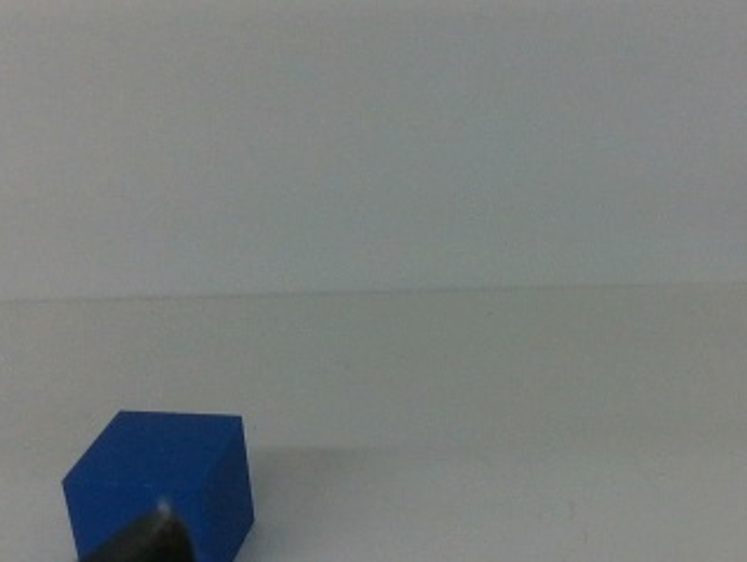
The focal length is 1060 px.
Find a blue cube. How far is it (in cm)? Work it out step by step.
Position in the image: (160, 459)
Edge pixels: (66, 500), (251, 508)
Apparent size = √((251 - 66)² + (508 - 500)²) = 185 px
Actual size ≈ 7.1 cm
Distance = focal length × actual size / apparent size = 1060 × 7.1 / 185 = 40.7 cm
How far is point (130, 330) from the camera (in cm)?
61.0
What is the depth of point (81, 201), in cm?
63.6
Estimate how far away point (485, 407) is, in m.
0.53
